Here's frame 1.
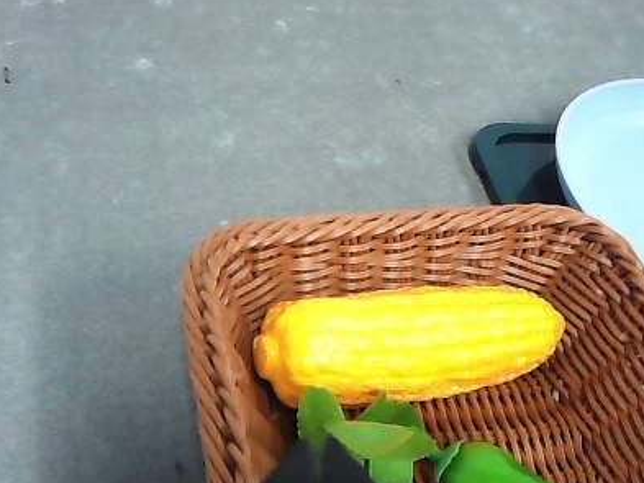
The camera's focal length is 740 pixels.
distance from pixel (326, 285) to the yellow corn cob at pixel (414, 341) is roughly 0.05 meters
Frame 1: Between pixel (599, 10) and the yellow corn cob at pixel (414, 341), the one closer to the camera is the yellow corn cob at pixel (414, 341).
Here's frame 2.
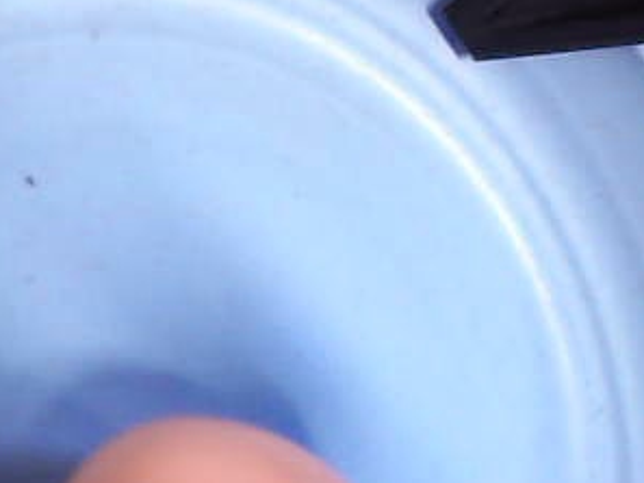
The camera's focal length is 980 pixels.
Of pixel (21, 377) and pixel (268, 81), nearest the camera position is pixel (21, 377).
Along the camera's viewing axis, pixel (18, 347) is 0.14 meters out.
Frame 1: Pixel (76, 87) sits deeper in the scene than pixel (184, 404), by 0.13 meters.
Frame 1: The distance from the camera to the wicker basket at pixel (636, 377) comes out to 0.31 meters.
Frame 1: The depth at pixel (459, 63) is 0.52 meters.
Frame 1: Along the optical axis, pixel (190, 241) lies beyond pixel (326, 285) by 0.06 meters.
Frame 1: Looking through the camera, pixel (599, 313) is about 0.33 meters away.
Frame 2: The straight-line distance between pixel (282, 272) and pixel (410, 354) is 0.03 meters.
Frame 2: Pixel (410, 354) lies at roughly 0.17 meters from the camera.
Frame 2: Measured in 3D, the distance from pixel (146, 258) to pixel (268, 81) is 0.04 meters.
